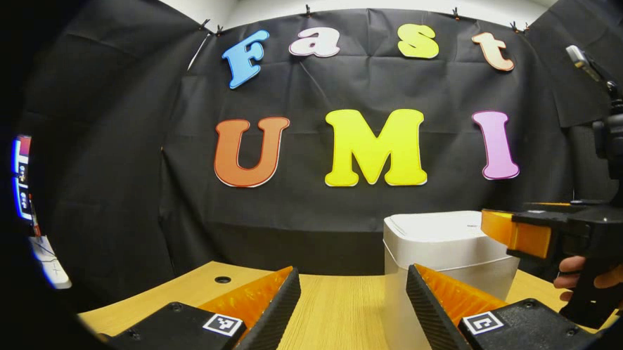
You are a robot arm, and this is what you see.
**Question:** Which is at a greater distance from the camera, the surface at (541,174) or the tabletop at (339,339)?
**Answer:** surface at (541,174)

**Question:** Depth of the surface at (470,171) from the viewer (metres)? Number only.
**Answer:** 0.579

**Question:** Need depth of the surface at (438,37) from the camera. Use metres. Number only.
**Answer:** 0.667

